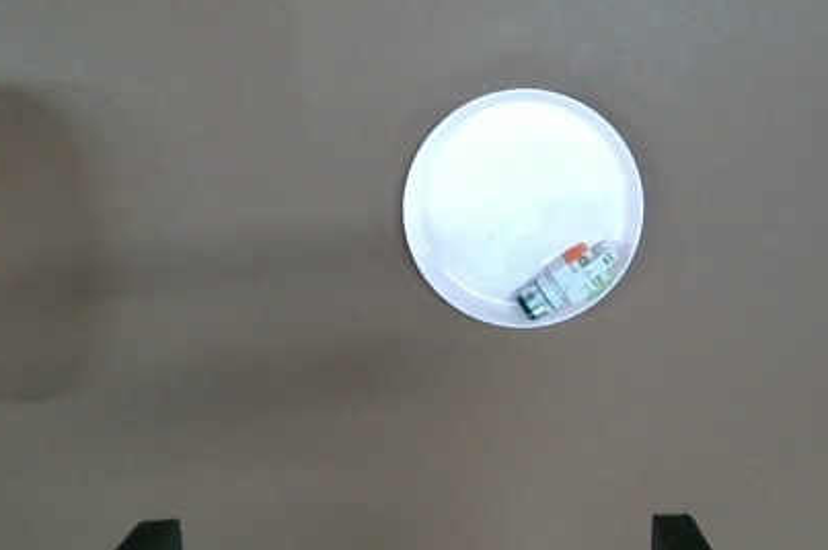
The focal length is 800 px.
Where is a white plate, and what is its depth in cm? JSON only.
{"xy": [522, 177], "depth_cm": 61.8}
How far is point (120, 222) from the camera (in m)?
0.627
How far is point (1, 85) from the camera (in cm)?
61.0
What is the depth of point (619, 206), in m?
0.620
